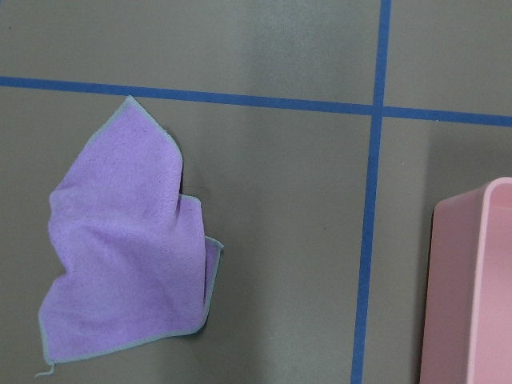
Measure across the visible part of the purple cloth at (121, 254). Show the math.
Real span ≈ 20.6 cm
Endpoints: (92, 136), (143, 342)
Apparent span = √((143 - 92)² + (342 - 136)²) = 212 px
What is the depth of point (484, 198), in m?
0.25
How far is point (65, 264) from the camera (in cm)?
32.2
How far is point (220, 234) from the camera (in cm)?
35.8
